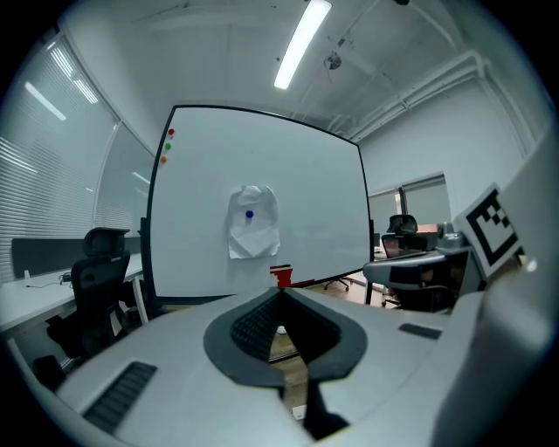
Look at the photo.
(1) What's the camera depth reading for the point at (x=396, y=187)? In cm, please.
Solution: 179.9 cm.
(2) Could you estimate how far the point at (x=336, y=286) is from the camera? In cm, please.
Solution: 240.1 cm.
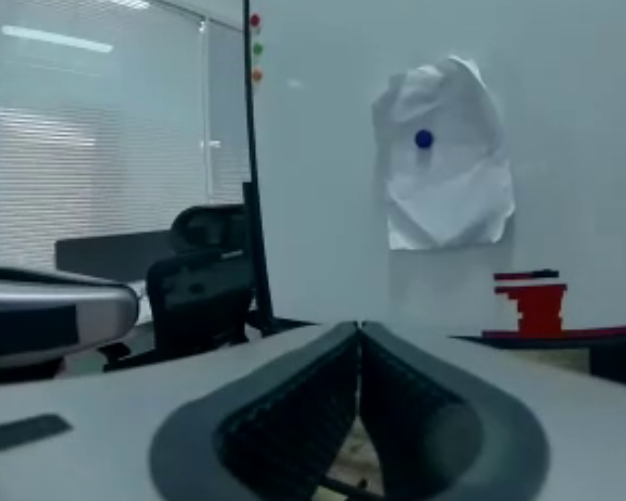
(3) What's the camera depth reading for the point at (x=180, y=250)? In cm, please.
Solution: 104.0 cm.
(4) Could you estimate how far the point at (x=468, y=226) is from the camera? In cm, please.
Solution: 45.1 cm.
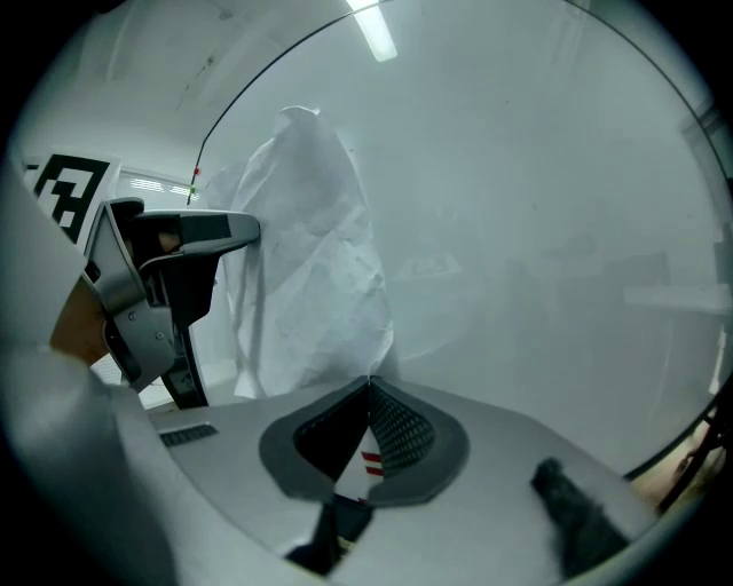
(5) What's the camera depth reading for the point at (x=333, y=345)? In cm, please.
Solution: 12.1 cm.
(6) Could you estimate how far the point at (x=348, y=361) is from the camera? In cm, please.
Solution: 12.6 cm.
